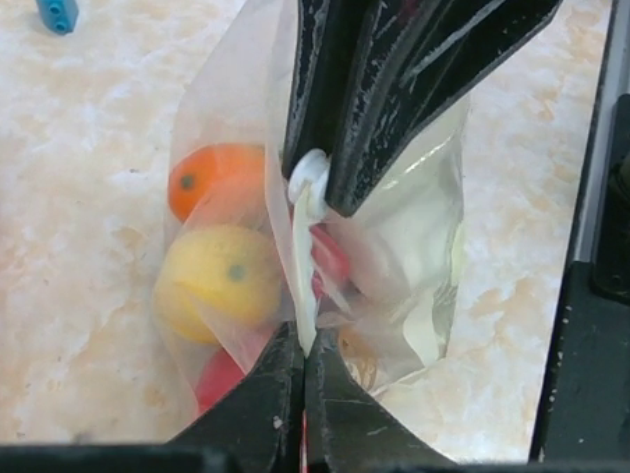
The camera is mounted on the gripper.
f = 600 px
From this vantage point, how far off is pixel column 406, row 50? 129 millimetres
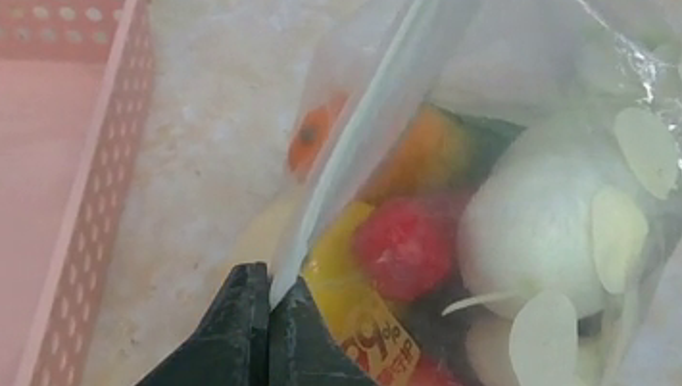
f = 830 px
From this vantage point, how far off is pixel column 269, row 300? 126 millimetres
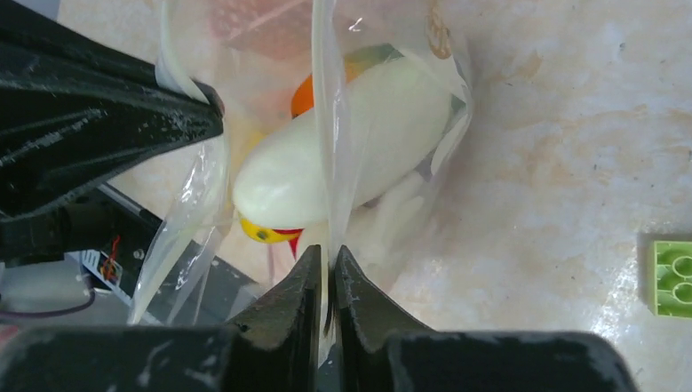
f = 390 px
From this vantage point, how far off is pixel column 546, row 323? 289 millimetres
